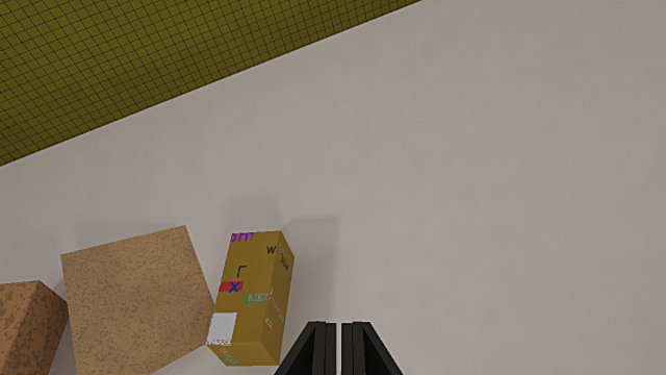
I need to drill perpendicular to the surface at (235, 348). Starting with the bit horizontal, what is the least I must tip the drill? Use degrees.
about 1°

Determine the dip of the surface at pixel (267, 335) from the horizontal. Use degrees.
about 89°

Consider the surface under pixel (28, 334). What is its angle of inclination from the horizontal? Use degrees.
about 90°

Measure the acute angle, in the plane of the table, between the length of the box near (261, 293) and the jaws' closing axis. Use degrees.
about 86°

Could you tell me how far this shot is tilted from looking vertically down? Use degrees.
about 41°

